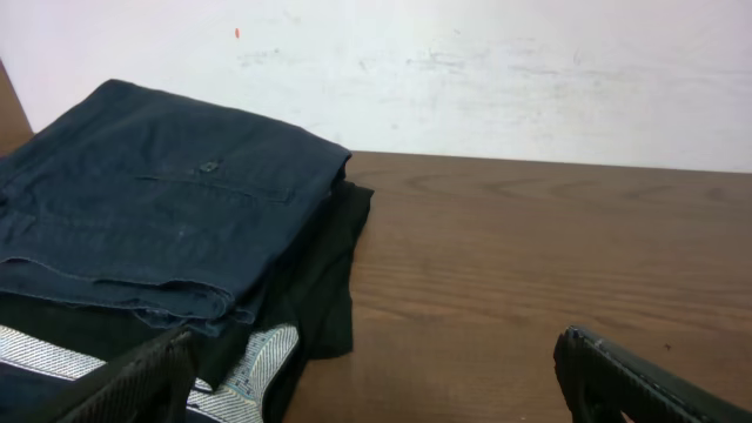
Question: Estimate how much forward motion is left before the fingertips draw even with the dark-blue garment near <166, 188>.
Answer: Something like 18 centimetres.

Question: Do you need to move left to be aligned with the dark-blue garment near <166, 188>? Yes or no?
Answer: yes

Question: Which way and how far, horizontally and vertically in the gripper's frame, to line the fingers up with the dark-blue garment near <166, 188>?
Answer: It's 15 centimetres to the left and 3 centimetres down.

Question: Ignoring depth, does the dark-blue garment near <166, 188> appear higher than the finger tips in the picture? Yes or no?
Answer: Yes.

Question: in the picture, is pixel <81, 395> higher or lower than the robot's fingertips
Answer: In the picture, pixel <81, 395> appears lower than the robot's fingertips.

